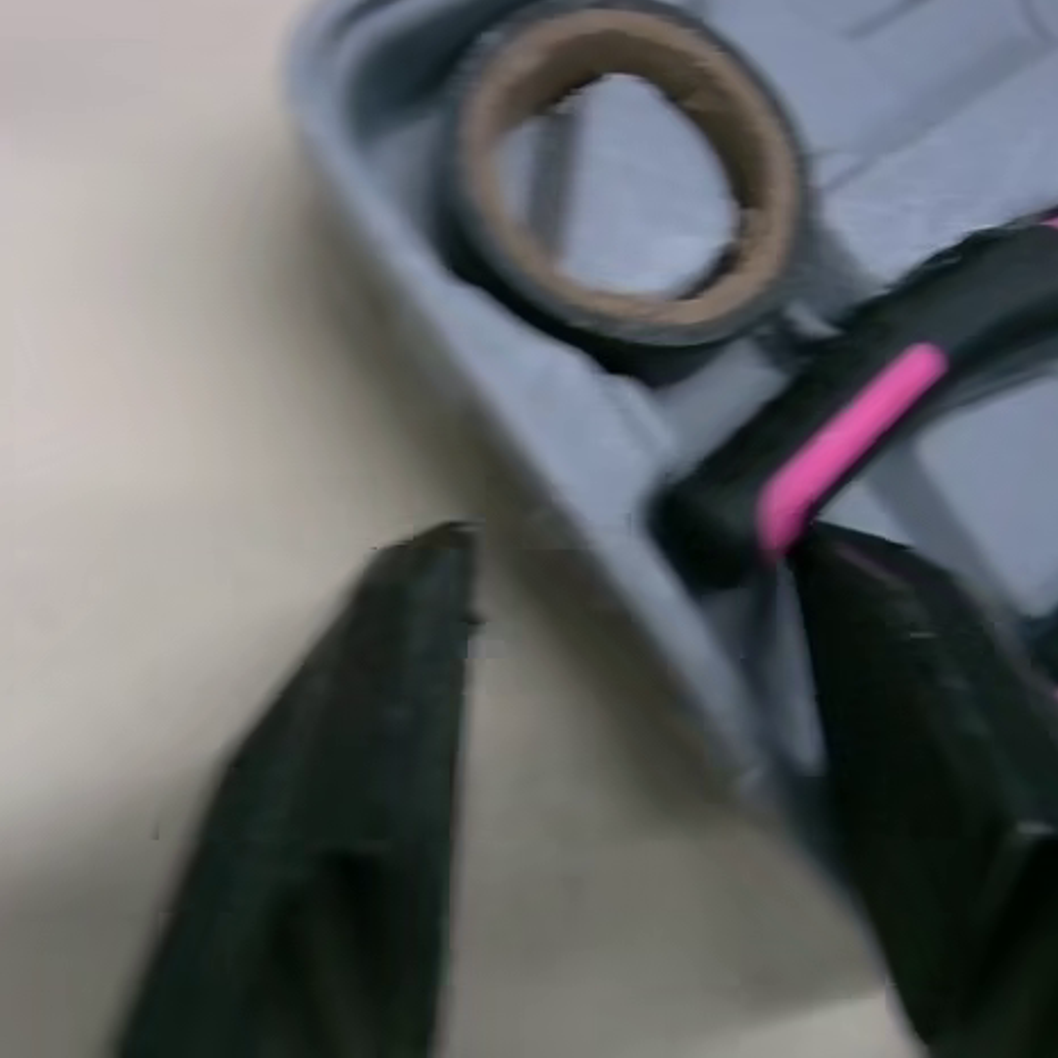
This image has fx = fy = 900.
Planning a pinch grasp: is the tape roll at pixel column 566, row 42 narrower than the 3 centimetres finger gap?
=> No.
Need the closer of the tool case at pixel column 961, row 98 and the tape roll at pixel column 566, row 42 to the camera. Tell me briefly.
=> The tape roll is in front.
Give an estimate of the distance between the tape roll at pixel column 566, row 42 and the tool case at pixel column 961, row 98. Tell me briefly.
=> Somewhere around 5.5 centimetres.
